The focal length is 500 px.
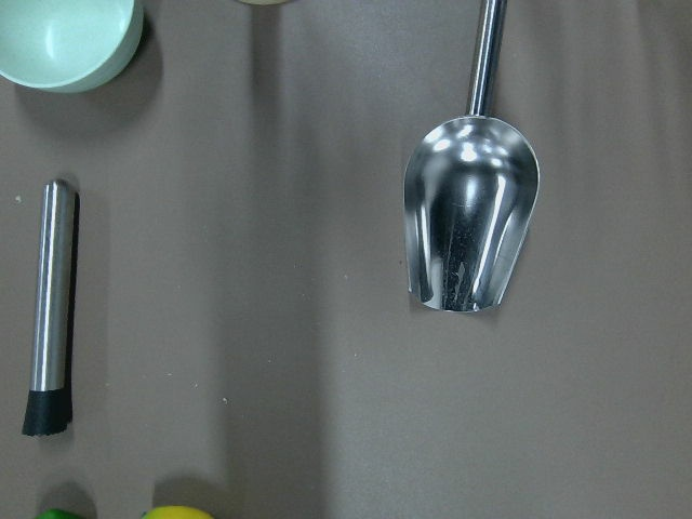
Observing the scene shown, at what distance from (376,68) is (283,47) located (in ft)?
0.263

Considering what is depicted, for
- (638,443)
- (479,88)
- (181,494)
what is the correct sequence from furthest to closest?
(181,494) → (638,443) → (479,88)

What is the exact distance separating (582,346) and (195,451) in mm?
319

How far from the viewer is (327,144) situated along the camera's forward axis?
1.344 ft

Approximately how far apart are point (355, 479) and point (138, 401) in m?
0.188

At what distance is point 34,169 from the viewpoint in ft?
1.415

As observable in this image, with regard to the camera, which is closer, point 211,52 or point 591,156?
point 591,156

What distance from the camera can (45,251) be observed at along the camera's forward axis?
0.407 m

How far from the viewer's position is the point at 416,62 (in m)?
0.406

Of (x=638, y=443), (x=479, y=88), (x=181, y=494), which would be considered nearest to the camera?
(x=479, y=88)

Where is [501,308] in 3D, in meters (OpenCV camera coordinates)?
(0.120, 0.040, 0.392)

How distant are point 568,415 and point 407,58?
12.16 inches

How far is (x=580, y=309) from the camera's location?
15.21 inches

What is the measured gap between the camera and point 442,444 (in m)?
0.391

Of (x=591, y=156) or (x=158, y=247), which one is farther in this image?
(x=158, y=247)

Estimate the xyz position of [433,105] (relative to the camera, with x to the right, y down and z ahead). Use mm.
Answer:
(69, -123, 404)

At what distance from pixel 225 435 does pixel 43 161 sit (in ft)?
0.922

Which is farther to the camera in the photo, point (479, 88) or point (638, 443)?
point (638, 443)

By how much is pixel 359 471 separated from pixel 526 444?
131mm

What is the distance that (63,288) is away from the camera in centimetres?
41.1

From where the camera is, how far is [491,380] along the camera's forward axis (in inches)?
15.35

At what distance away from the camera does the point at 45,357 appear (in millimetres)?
401

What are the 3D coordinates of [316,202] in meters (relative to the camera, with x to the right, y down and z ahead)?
(-0.025, -0.045, 0.409)
